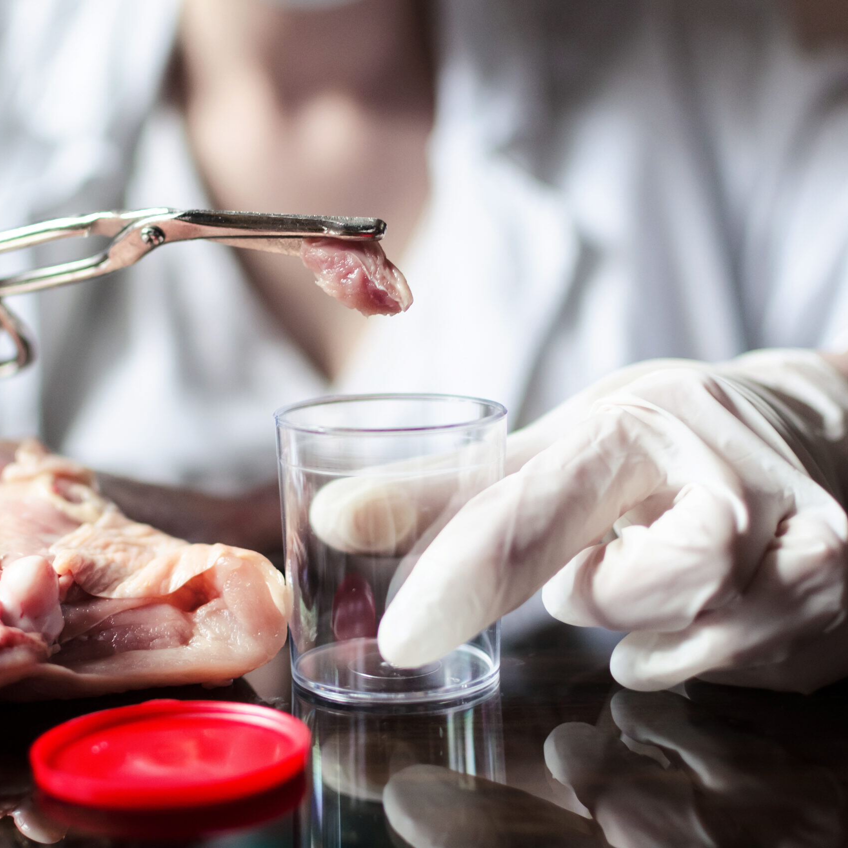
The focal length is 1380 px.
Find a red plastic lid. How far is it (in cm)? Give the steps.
Position in the image: (171, 756)
Edge pixels: (30, 764), (309, 746)
Span in pixels = sqrt((309 - 30)**2 + (764 - 746)**2) = 280 px
True span ~ 6.0 cm
Distance from the camera = focal length * true span / span in pixels = 1380 * 6.0 / 280 = 29.6 cm
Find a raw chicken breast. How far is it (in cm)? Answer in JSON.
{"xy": [12, 597], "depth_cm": 33.1}
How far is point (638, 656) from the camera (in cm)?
33.9
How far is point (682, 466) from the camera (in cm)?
34.2
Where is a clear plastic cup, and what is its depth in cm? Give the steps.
Position in the image: (377, 533)
Edge pixels: (364, 702), (390, 395)
Span in pixels = sqrt((390 - 364)**2 + (702 - 395)**2) = 308 px
True span ~ 7.7 cm
Distance from the camera = focal length * true span / span in pixels = 1380 * 7.7 / 308 = 34.5 cm
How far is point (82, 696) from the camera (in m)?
0.341
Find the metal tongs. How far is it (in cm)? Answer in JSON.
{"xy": [112, 258], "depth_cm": 38.5}
